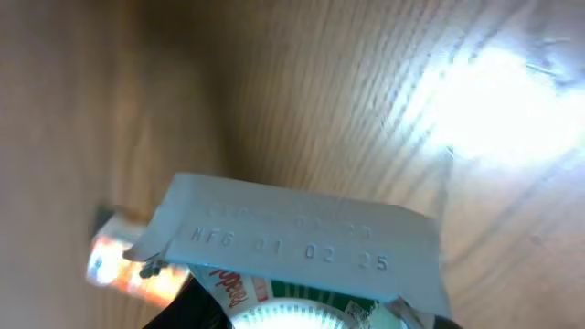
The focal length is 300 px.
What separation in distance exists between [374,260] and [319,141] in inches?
4.95

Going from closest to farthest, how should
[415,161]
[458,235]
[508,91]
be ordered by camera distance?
[508,91]
[415,161]
[458,235]

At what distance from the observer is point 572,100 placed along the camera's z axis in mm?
151

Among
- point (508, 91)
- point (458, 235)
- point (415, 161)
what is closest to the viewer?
point (508, 91)

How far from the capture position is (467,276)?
225 mm

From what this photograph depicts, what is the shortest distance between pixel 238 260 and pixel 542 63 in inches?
6.81

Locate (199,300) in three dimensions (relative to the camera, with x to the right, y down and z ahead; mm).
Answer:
(-20, 30, 65)

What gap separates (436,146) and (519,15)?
0.073m

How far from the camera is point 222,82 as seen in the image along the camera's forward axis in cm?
17.2

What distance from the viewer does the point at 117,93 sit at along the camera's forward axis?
0.605ft

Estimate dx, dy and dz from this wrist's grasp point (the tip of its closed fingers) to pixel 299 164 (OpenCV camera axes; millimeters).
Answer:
(6, -34, 99)

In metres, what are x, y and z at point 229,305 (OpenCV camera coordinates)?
(-0.013, 0.032, 0.065)

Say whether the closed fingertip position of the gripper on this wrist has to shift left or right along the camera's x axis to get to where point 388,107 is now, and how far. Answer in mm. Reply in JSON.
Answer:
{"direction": "right", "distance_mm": 55}

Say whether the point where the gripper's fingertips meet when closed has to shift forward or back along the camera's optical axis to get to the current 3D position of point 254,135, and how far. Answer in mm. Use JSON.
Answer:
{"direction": "forward", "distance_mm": 93}

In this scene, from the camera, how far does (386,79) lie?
0.159 metres

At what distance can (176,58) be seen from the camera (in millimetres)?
168

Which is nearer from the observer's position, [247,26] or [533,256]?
[247,26]

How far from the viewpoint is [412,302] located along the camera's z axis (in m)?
0.060

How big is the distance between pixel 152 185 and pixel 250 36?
0.437ft

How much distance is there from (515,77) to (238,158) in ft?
0.531

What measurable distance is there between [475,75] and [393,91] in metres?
0.041

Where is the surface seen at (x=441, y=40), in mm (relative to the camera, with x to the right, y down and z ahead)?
(75, -61, 145)

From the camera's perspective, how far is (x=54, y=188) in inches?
9.32

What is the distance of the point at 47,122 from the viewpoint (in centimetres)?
20.3

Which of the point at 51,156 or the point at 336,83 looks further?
the point at 51,156

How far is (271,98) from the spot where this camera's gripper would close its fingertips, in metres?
0.107

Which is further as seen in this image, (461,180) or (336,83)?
(461,180)
